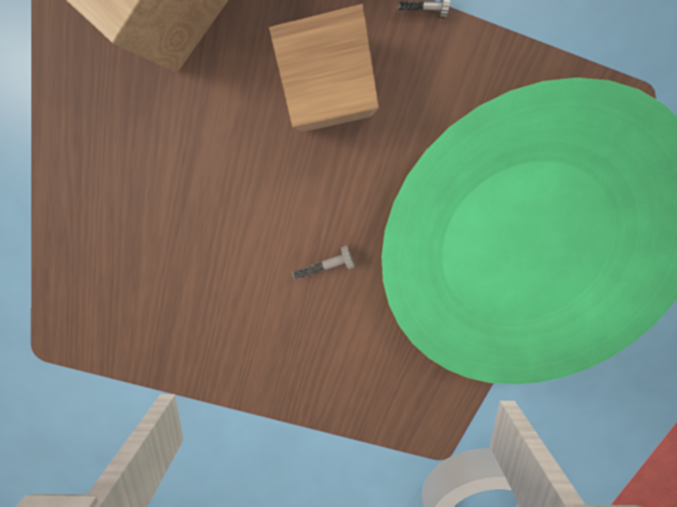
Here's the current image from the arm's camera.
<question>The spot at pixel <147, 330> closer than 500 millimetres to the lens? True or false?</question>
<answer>True</answer>
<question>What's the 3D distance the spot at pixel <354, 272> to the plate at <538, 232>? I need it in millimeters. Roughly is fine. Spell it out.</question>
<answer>One hundred seventeen millimetres</answer>
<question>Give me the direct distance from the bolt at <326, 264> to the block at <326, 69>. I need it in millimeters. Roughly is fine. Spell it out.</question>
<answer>One hundred six millimetres</answer>
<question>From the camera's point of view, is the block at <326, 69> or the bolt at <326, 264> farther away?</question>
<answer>The bolt</answer>
